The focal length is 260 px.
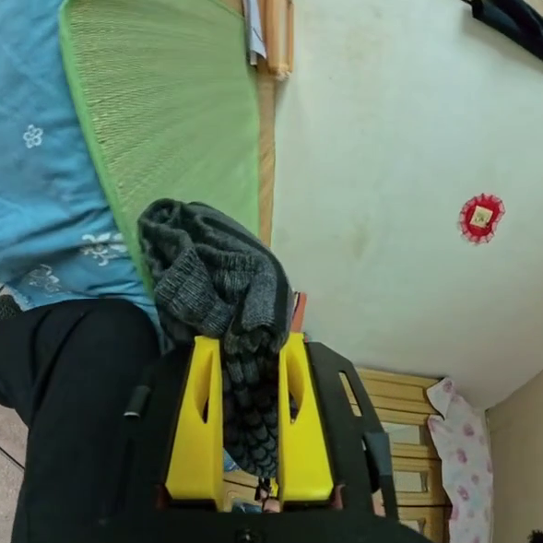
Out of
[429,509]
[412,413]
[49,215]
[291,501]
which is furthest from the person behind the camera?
[412,413]

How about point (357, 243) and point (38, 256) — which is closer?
point (38, 256)

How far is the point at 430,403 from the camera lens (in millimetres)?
1705

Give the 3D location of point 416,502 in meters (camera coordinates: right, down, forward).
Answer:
(1.070, 1.476, 1.125)

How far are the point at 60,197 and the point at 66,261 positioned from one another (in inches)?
3.63

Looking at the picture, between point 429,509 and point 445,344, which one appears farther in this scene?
point 445,344

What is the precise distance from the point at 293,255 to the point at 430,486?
6.115ft

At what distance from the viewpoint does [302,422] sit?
7.1cm

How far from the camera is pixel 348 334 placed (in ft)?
5.937

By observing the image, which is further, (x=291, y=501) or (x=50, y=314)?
(x=50, y=314)

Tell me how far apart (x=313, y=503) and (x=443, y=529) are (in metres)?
2.195

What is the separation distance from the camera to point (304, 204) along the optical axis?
1291 mm

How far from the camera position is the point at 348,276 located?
150.6 centimetres

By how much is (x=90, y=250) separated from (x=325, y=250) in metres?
1.268

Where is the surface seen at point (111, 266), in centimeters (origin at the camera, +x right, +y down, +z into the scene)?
(-19.7, -1.6, 28.9)

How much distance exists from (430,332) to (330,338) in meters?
0.754

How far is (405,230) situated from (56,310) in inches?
55.68

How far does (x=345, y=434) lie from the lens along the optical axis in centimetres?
6.7

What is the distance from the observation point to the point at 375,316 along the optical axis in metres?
1.659

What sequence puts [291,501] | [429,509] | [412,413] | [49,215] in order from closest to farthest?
[291,501] → [49,215] → [429,509] → [412,413]

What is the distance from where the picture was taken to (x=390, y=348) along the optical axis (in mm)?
1829

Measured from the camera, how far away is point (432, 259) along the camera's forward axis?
1325 millimetres

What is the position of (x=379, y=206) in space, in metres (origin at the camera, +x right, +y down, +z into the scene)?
(0.518, -0.333, 1.221)
